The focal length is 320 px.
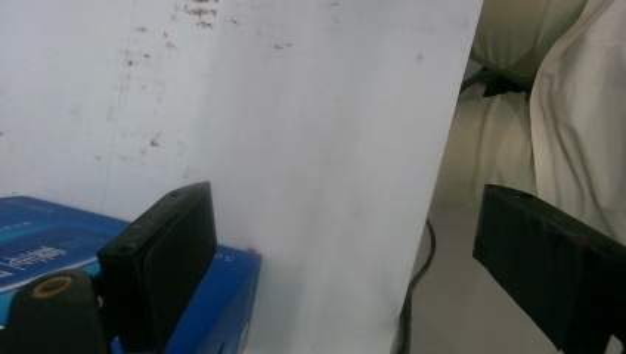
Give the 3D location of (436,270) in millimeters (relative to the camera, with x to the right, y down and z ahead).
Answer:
(388, 294, 1009)

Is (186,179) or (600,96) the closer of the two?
(186,179)

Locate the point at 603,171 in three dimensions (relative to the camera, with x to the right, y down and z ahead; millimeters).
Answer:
(307, -6, 337)

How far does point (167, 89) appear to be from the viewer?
0.29m

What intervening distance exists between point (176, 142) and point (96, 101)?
86 millimetres

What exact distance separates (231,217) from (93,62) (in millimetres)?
193

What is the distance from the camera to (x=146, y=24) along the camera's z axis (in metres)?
0.29

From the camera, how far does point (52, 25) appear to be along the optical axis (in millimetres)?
296

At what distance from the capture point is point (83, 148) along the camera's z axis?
0.30 meters

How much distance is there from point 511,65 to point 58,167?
0.55 meters

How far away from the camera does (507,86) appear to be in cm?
48.4

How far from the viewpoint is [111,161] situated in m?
0.30

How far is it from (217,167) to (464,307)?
101.3 centimetres

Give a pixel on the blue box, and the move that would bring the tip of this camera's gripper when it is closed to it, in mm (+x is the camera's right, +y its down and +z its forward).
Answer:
(45, 244), offset (-196, 39, 107)

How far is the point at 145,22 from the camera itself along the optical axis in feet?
0.95

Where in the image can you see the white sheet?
(296, 148)

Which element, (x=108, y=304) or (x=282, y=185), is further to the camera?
(x=282, y=185)

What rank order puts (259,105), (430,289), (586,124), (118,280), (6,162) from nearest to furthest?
1. (118,280)
2. (259,105)
3. (6,162)
4. (586,124)
5. (430,289)

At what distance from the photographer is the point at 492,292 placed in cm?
100.7
